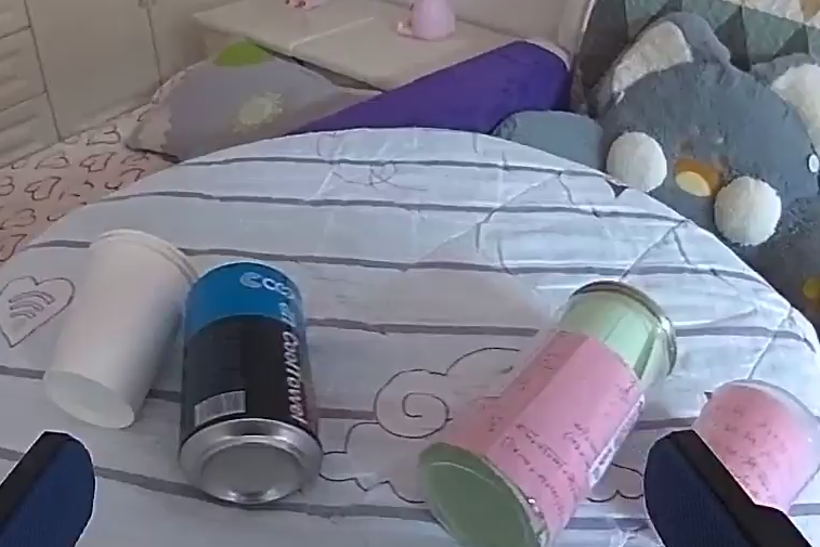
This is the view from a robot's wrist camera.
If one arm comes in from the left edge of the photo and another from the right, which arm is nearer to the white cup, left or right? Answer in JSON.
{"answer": "left"}
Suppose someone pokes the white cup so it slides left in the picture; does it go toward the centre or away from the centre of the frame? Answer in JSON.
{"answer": "away from the centre"}
